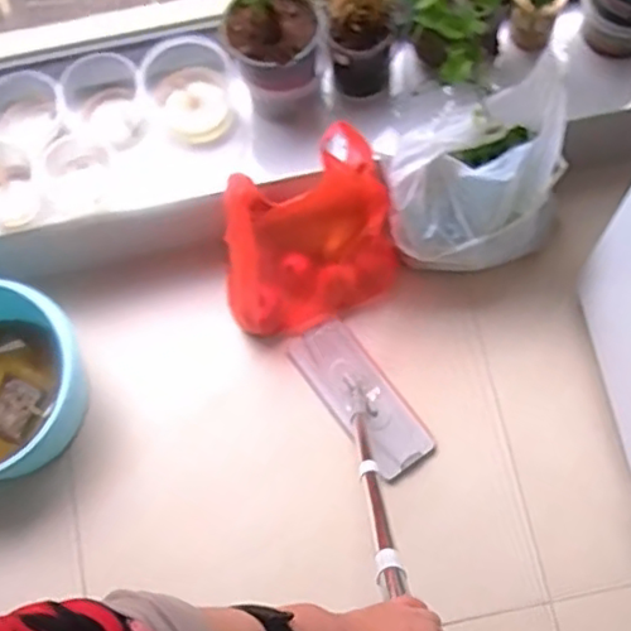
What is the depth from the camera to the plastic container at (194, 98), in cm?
134.7
